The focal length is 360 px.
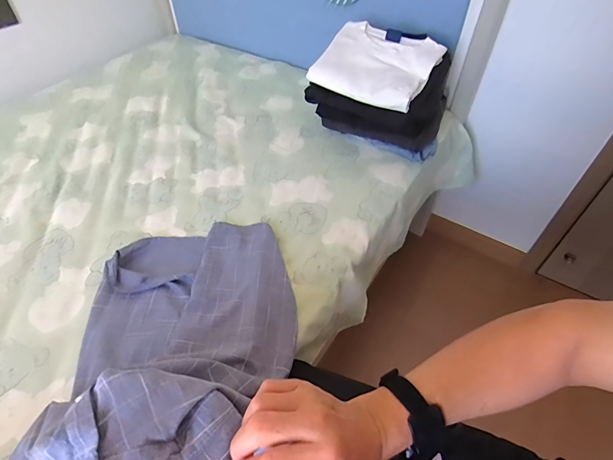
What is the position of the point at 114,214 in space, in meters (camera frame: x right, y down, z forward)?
(-0.430, -0.034, 0.815)

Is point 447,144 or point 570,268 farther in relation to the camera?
point 570,268

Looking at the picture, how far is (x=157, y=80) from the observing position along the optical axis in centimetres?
122.9

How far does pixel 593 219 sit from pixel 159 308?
1398mm

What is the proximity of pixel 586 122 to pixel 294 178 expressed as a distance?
35.18 inches

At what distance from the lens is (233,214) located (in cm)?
81.3

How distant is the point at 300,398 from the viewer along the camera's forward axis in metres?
0.32

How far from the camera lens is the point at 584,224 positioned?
1.27 meters

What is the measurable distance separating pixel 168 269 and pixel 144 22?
1.62 meters

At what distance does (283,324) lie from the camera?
2.021 ft

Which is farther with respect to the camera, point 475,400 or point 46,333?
point 46,333

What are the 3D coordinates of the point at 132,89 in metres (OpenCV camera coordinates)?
(-0.581, -0.467, 1.217)

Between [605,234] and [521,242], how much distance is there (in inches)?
10.11

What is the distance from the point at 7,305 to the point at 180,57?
1011mm

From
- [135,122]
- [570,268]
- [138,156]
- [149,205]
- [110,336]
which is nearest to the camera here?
[110,336]

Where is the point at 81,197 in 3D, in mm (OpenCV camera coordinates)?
(-528, -76, 855)

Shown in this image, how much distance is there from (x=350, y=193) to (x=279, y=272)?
0.28m

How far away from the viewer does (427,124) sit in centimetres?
89.8

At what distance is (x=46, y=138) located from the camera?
1.01 m

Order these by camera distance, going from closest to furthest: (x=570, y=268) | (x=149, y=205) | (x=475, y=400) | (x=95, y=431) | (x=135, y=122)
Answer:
(x=95, y=431)
(x=475, y=400)
(x=149, y=205)
(x=135, y=122)
(x=570, y=268)

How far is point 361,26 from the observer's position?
0.96 m

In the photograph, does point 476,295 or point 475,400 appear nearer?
point 475,400

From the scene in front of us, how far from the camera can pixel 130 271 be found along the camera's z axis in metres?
0.69
